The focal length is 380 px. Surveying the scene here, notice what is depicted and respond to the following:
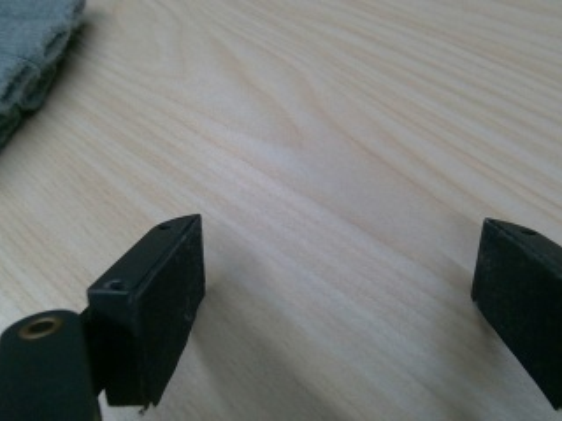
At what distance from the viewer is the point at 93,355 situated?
0.208 ft

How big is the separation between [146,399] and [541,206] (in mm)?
120

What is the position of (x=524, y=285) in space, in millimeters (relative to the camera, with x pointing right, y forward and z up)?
(47, 71, -14)

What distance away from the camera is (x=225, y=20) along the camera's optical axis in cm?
16.6

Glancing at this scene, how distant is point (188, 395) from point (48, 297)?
0.049 m

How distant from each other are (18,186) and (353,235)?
4.26 inches

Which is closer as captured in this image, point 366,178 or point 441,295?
point 441,295

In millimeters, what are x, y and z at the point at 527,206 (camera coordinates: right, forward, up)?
(77, 114, 1)

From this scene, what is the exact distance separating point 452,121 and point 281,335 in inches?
3.71

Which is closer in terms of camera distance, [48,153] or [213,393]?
[213,393]

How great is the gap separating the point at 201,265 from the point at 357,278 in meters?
0.043

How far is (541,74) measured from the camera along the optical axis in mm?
142

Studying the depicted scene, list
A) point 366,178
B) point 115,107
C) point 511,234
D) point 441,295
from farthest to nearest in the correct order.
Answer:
point 115,107
point 366,178
point 441,295
point 511,234

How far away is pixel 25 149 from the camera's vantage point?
135 mm

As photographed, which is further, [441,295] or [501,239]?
[441,295]

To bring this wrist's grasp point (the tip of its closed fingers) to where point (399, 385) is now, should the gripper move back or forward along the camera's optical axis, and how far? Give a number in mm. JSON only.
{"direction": "back", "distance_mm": 20}

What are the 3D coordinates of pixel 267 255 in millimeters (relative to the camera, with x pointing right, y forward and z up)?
(-4, 111, -13)

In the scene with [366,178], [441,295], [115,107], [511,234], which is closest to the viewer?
[511,234]

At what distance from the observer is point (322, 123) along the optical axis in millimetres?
134

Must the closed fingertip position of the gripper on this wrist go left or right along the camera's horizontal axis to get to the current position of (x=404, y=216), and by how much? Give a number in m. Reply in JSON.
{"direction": "right", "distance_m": 0.023}

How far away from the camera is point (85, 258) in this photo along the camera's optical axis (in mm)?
113

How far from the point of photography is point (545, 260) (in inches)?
2.60

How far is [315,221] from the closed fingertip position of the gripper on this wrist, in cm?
0.6

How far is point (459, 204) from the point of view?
0.380 ft

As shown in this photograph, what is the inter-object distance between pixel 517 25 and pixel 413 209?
0.108 m

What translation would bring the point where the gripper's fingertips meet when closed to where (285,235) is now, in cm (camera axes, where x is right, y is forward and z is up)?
(-1.3, 0.2, -0.1)

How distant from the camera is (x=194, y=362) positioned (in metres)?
0.097
